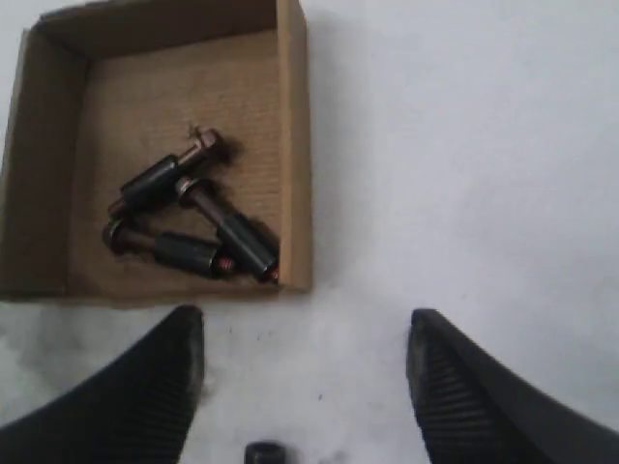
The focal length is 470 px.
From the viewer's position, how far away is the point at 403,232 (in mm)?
220

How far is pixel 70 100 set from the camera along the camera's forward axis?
27.5 cm

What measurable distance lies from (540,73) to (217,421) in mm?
220

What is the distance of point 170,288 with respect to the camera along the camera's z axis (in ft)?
0.812

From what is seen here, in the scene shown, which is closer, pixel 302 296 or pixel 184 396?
pixel 184 396

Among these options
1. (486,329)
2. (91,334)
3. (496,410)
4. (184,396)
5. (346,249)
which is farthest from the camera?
(91,334)

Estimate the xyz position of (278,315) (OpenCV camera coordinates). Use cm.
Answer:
(-1.6, 5.1, 23.0)

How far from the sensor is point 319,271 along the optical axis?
8.99 inches

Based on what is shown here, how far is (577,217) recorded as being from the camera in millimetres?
201

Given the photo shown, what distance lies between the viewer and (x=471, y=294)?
206 millimetres

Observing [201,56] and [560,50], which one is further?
[201,56]

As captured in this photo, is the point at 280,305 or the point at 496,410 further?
the point at 280,305

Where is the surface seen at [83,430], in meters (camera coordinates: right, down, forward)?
(-0.031, 0.030, 0.066)

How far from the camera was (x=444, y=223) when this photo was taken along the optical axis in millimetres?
216

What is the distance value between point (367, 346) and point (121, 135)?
184mm

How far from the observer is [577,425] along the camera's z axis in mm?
71

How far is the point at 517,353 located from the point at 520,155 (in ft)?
0.279

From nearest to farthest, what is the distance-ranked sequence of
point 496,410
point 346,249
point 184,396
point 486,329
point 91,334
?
point 496,410, point 184,396, point 486,329, point 346,249, point 91,334

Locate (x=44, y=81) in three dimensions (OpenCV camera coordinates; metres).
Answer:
(-0.145, -0.070, 0.261)

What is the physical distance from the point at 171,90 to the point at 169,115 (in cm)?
1.6

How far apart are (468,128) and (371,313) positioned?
0.097 m

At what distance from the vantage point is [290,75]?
8.31 inches

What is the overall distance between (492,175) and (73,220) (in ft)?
0.732
